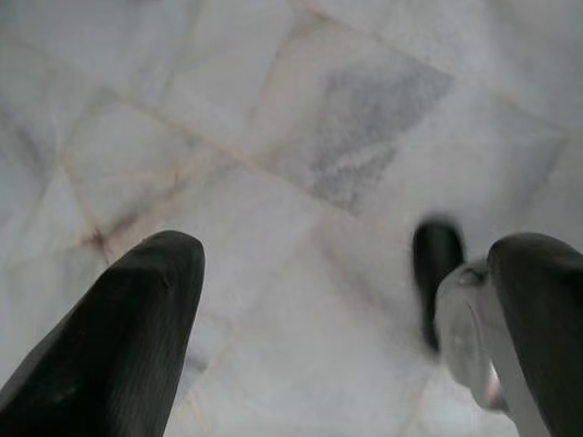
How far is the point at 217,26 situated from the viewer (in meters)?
0.674

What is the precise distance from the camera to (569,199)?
1.912 ft

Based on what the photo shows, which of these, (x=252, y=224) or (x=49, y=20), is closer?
(x=252, y=224)

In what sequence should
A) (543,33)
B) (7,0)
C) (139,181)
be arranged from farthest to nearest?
(7,0) > (139,181) > (543,33)

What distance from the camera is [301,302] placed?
2.124 ft

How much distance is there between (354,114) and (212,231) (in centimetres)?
27.3

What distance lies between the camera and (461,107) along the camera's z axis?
0.608 m

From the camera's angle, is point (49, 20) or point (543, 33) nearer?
point (543, 33)

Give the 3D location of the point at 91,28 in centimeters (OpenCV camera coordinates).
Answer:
(-33.4, -31.8, 75.4)

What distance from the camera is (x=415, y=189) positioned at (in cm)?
61.9

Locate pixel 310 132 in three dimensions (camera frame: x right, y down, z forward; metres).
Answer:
(0.028, -0.126, 0.647)

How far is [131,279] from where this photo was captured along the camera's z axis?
74 millimetres

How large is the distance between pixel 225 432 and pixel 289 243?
11.90 inches

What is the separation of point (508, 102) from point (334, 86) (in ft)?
0.806

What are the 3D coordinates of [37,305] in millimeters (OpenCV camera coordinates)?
(-406, 140, 726)

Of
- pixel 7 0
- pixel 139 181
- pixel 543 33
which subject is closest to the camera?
pixel 543 33

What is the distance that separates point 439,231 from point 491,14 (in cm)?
31.7

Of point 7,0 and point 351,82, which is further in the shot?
point 7,0

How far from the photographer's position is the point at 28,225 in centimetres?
73.3

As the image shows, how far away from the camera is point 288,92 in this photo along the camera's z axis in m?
0.653

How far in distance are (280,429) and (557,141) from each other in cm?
57.3

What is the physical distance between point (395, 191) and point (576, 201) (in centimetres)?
24.9

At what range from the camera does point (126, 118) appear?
705mm
